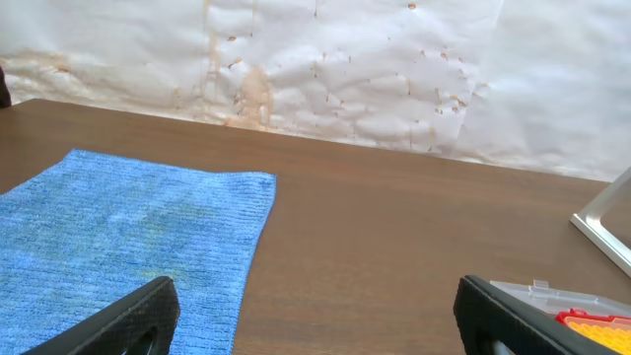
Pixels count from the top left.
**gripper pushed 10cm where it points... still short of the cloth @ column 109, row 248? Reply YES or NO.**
YES.

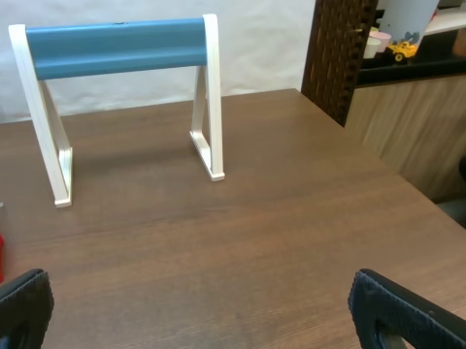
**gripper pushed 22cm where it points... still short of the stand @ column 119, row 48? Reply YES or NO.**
YES.

